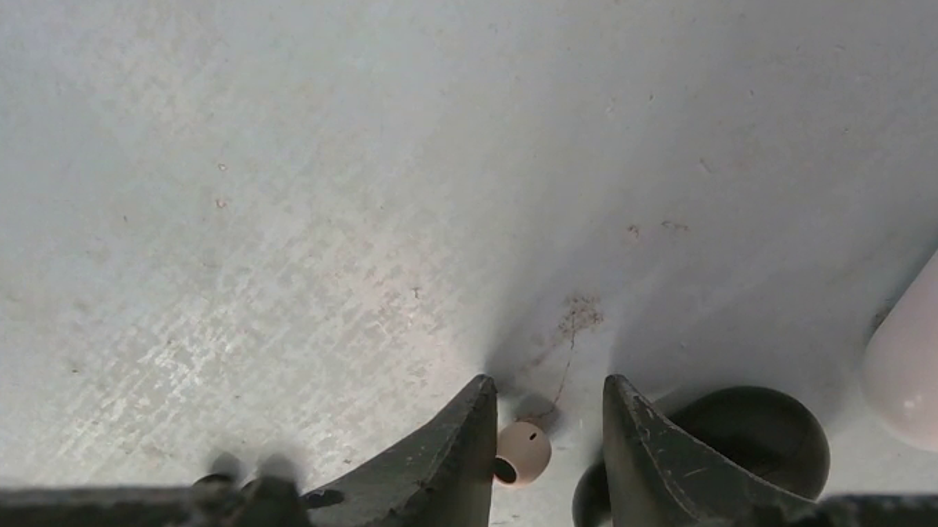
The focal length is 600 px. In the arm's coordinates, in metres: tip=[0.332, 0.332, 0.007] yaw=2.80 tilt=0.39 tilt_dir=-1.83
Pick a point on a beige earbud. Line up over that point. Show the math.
Beige earbud: pixel (522, 444)
Where the gripper would land: (547, 384)
Error right in the image ≈ -0.006 m
Error up in the image ≈ -0.015 m
Image right, in the arm's axes = (cos(yaw), sin(yaw)) = (cos(2.80), sin(2.80)) = (-0.942, 0.335)
Image up, in the arm's axes = (-sin(yaw), cos(yaw)) = (-0.335, -0.942)
Move = error right · image right + error up · image up = -0.006 · (-0.942, 0.335) + (-0.015) · (-0.335, -0.942) = (0.011, 0.012) m
Target = tip + move = (0.332, 0.332) + (0.011, 0.012) = (0.343, 0.344) m
Length of the move = √(0.011² + 0.012²) = 0.016 m
Lined up already (within 0.02 m)? 0.016 < 0.02, so yes
